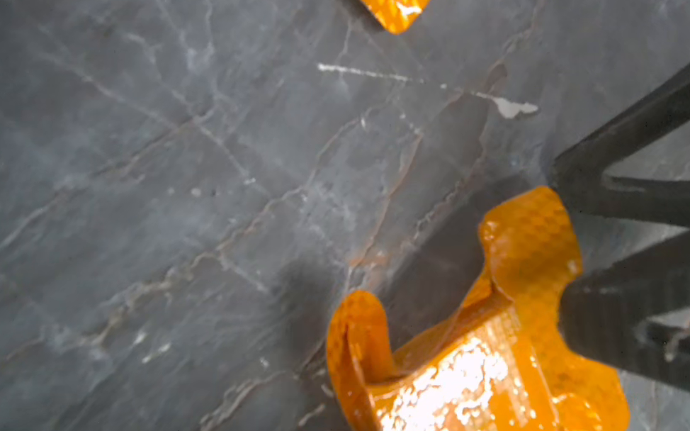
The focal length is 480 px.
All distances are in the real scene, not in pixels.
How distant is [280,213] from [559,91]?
9.4cm

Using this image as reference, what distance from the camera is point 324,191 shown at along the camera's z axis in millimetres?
114

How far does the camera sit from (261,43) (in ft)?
0.376

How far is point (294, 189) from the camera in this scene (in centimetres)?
11.2

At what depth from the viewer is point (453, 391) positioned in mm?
96

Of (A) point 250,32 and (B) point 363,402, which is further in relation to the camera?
(A) point 250,32

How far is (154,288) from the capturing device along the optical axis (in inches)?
3.94

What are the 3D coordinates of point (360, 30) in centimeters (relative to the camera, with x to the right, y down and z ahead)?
(0.5, -4.4, 12.3)

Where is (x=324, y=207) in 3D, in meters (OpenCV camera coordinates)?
(-0.004, -0.002, 0.113)

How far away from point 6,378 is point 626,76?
0.597 ft

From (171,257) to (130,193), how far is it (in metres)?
0.014

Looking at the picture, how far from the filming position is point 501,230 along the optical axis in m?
0.113

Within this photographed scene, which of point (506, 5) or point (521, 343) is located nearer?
point (521, 343)

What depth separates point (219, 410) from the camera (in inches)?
3.94

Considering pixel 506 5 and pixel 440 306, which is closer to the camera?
pixel 440 306

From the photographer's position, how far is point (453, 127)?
0.420ft

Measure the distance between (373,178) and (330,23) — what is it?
3.7cm
